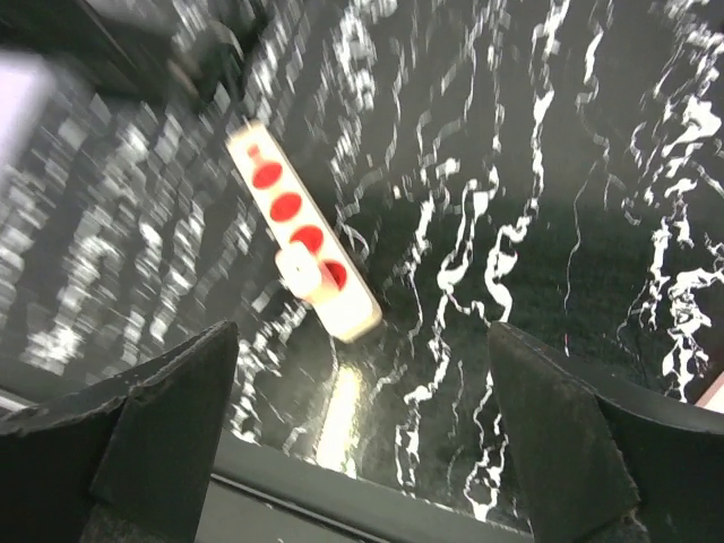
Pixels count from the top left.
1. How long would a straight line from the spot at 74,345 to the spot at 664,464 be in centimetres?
56.8 centimeters
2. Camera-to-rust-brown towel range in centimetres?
not in frame
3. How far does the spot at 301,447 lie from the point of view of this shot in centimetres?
38.1 centimeters
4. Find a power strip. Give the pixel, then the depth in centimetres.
296,223, 41.5 centimeters
